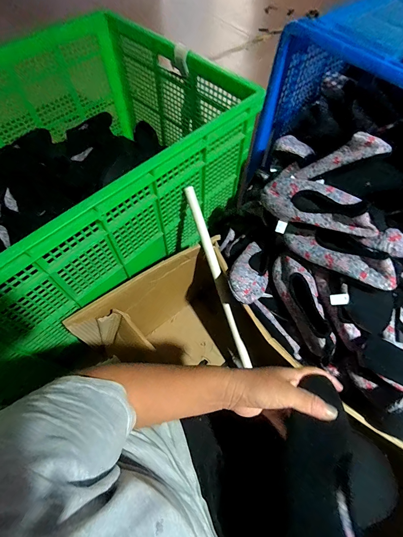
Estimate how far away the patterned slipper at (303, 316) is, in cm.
62.8
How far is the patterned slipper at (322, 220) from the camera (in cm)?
58.8
